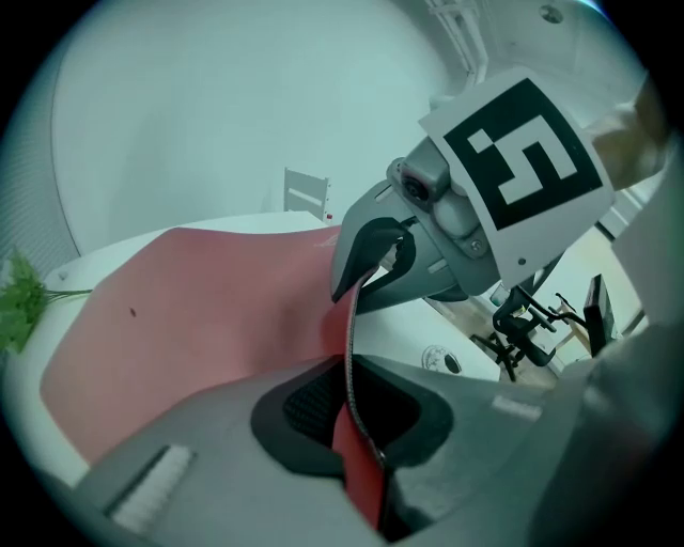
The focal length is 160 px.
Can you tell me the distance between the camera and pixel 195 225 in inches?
11.21

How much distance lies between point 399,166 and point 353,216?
0.05 metres

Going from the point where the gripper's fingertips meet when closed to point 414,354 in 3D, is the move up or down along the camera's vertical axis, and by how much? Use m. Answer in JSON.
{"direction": "down", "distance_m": 0.043}

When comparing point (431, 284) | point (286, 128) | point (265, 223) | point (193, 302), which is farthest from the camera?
point (286, 128)

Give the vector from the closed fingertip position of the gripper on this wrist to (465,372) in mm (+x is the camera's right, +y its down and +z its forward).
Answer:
(149, 73, 51)

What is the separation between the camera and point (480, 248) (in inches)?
2.86

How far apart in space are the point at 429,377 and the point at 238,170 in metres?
1.18

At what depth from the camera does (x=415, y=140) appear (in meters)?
1.35

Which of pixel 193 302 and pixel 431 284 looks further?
pixel 193 302

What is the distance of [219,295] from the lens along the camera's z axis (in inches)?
6.89

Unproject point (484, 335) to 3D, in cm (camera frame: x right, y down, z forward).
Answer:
(145.8, 63.5, 130.3)

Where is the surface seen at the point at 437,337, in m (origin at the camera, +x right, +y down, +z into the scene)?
(0.132, 0.088, 0.201)

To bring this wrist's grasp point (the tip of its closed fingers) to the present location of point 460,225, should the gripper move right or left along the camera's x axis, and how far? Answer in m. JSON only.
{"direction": "right", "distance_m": 0.054}

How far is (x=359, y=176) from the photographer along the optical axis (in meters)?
1.31

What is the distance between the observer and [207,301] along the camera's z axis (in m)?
0.16

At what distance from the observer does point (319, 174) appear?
109.5 cm

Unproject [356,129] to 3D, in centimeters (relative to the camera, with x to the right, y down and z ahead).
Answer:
(9.8, -111.7, 99.7)

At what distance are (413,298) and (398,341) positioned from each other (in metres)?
0.10

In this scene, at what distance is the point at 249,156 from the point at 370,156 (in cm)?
97.8

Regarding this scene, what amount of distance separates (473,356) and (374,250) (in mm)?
215

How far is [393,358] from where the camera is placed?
0.17m

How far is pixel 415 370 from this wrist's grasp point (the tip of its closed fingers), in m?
0.04

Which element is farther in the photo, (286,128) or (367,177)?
(367,177)

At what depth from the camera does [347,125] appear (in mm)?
942

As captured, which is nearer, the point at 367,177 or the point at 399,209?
the point at 399,209

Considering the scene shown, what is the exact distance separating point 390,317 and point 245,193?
1.11 meters

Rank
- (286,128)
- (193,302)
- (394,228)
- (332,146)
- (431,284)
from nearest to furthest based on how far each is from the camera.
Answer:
(431,284) < (394,228) < (193,302) < (286,128) < (332,146)
